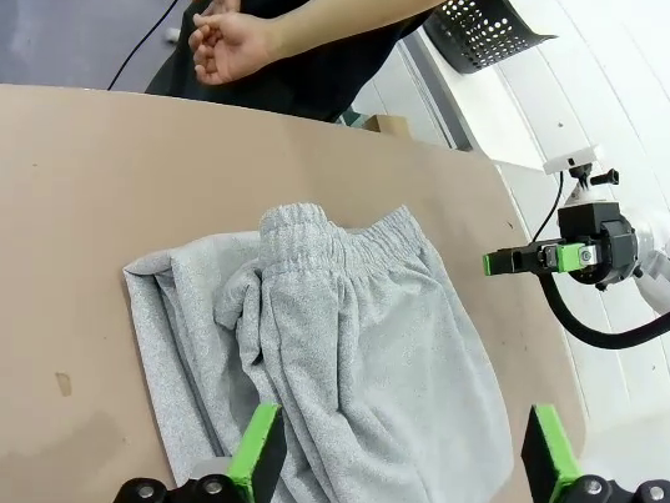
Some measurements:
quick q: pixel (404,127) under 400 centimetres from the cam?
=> yes
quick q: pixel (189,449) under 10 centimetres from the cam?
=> no
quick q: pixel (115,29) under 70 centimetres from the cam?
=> no
